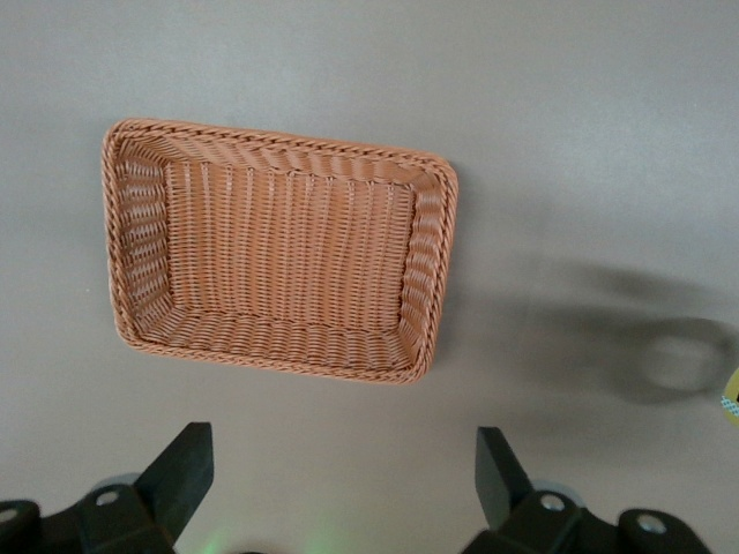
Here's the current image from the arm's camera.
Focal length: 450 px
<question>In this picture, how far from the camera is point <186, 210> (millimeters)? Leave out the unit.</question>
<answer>499</answer>
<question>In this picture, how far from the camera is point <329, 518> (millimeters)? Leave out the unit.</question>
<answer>622</answer>
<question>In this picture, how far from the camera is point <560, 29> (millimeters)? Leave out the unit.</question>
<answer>440</answer>
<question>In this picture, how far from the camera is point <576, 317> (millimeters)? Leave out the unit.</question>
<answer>526</answer>
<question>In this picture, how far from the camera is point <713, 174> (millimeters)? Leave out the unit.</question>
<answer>476</answer>
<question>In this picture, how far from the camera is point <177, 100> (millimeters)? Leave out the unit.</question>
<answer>470</answer>
